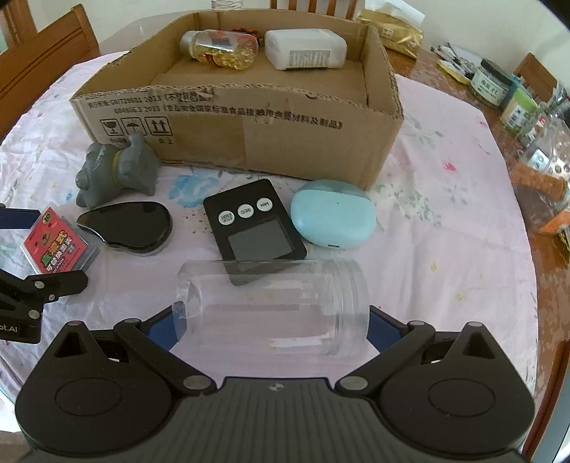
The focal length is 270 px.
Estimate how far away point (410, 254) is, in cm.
17.7
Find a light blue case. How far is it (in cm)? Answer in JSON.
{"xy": [331, 213], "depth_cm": 16.6}
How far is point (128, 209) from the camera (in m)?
0.171
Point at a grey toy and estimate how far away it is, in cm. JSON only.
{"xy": [109, 169], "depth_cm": 16.3}
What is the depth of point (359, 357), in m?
0.145
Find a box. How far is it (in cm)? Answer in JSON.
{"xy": [298, 123], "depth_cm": 14.7}
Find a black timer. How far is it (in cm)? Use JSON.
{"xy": [252, 225], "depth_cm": 17.3}
